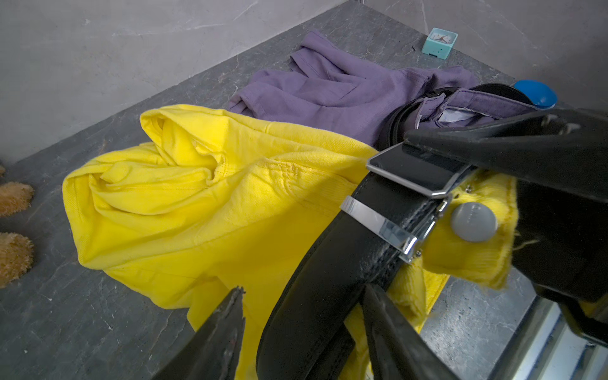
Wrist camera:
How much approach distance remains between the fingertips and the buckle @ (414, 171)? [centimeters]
2.9
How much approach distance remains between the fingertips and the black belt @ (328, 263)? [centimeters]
1.0
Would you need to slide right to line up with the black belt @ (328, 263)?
yes
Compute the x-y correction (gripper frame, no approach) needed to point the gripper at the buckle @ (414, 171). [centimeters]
right 5.2; up 4.7
